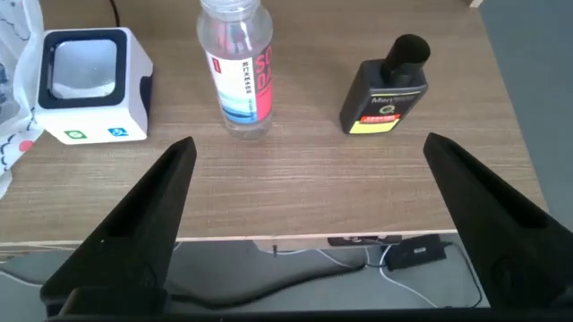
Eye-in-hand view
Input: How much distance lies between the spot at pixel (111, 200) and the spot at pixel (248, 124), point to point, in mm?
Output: 174
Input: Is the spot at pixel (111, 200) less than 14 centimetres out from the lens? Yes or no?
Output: No
